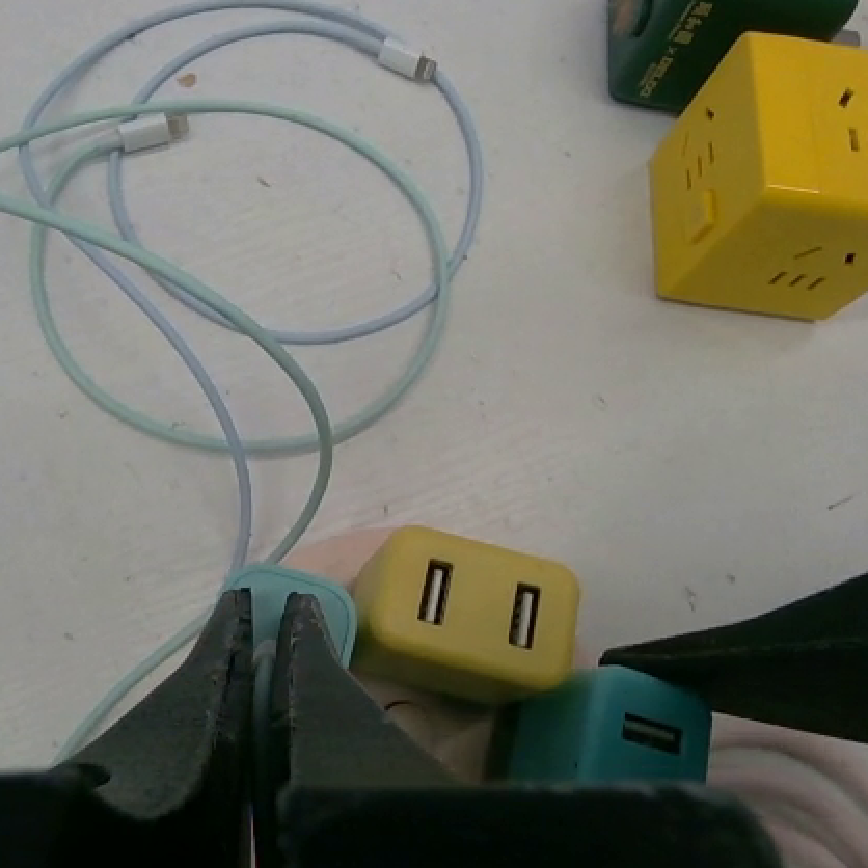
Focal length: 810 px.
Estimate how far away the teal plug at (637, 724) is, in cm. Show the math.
True span ~ 4.0 cm
Opposite edges: (513, 724), (711, 724)
Span in the image = 711 - 513 = 198 px
Distance = focal length * true span / span in the image = 810 * 4.0 / 198 = 16.4 cm
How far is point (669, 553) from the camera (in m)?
0.242
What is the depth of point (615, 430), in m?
0.252
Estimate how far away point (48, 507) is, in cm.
22.5
